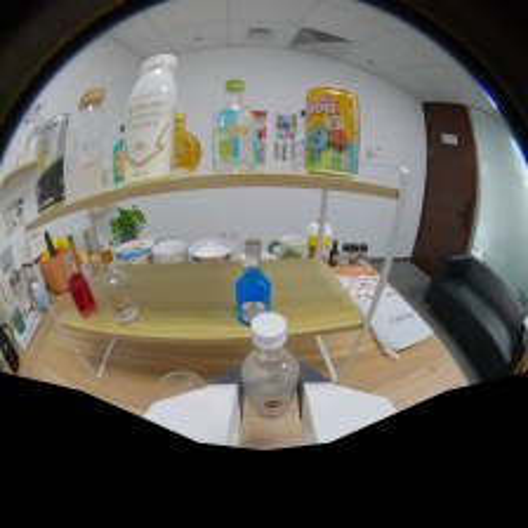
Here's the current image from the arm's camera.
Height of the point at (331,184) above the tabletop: 0.32 m
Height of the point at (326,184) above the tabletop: 0.32 m
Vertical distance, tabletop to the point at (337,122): 0.38 m
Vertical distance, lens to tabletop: 0.34 m
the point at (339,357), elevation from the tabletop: 0.00 m
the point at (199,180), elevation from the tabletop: 0.32 m
